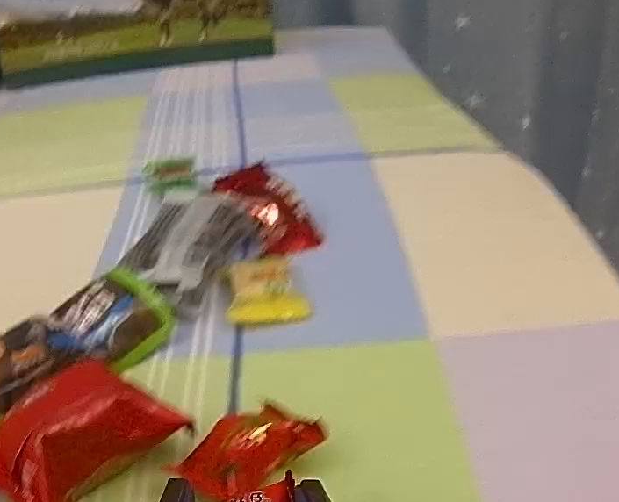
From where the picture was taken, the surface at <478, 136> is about 423 mm away.
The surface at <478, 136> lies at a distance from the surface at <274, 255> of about 192 mm.
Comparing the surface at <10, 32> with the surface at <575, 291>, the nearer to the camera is the surface at <575, 291>.
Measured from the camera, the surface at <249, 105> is 489 mm away.
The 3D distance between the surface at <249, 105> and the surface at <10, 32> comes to 276 mm.
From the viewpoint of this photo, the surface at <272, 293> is 265 mm away.
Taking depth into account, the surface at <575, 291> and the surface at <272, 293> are 133 mm apart.
